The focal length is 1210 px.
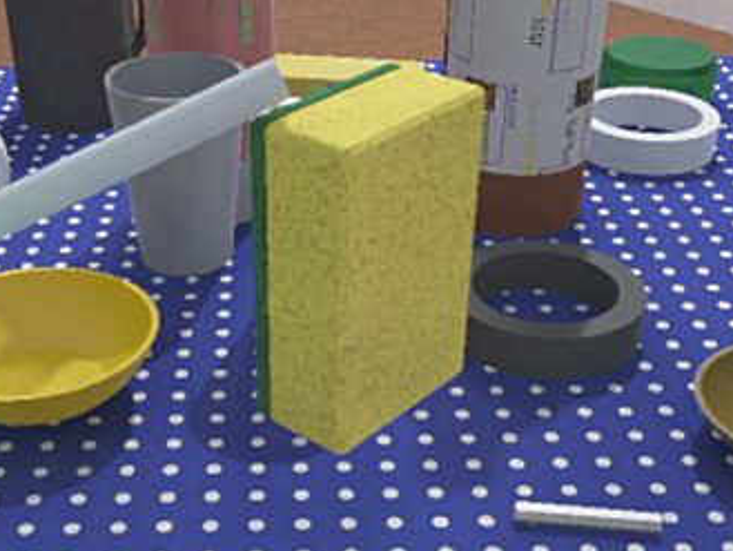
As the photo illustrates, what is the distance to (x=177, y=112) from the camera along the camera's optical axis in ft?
1.22

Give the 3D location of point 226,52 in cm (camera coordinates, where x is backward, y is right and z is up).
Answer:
(-69.3, -8.0, 12.6)

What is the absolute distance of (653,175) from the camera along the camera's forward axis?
0.82m

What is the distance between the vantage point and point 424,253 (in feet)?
1.35

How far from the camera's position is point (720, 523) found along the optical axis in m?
0.51

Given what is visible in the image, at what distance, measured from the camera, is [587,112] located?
719mm

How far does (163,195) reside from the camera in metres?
0.66

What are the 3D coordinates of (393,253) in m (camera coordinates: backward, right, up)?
(-0.397, 0.009, 0.007)

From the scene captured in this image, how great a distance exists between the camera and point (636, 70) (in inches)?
35.36

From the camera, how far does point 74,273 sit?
2.020ft

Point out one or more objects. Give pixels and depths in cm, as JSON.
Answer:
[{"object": "mug", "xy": [67, 30], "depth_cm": 83.3}, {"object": "sponge", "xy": [362, 248], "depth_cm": 38.2}]
